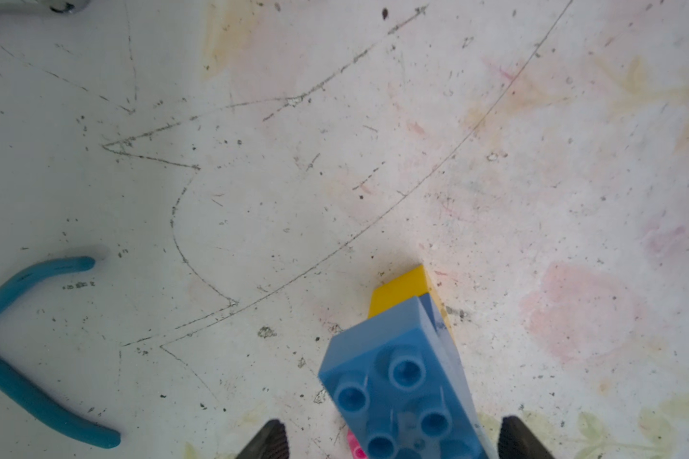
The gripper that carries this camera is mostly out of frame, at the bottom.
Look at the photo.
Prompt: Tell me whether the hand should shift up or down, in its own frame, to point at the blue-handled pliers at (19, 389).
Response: down

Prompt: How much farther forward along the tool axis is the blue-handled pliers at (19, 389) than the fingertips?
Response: 78 millimetres

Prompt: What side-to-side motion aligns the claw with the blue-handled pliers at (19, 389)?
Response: left: 227 millimetres

